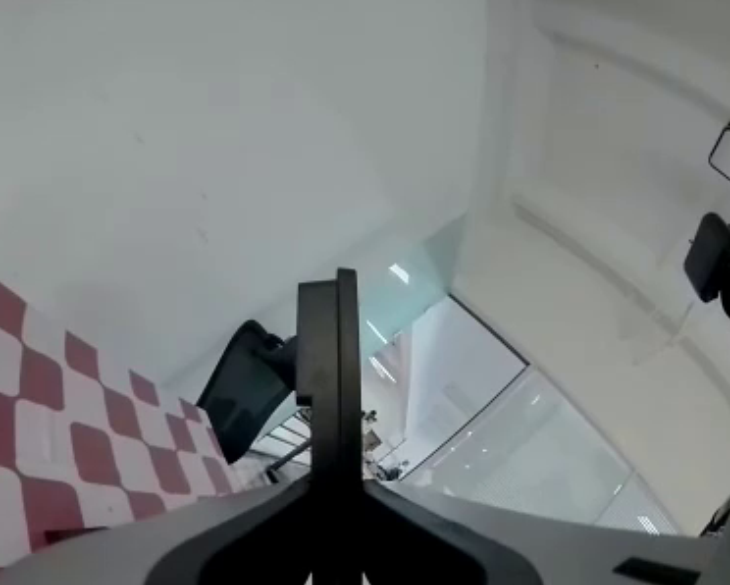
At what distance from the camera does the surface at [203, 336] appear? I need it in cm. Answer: The camera sees the surface at [203, 336] at a depth of 119.6 cm.
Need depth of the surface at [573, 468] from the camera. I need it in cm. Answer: In this image, the depth of the surface at [573, 468] is roughly 162.3 cm.
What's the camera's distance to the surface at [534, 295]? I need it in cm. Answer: The surface at [534, 295] sits 236.9 cm from the camera.
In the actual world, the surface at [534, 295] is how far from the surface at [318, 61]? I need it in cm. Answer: distance from the surface at [534, 295] to the surface at [318, 61] is roughly 230.4 cm
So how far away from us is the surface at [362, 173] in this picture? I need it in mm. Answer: From where the picture was taken, the surface at [362, 173] is about 1253 mm away.
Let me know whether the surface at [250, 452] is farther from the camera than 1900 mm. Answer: Yep.
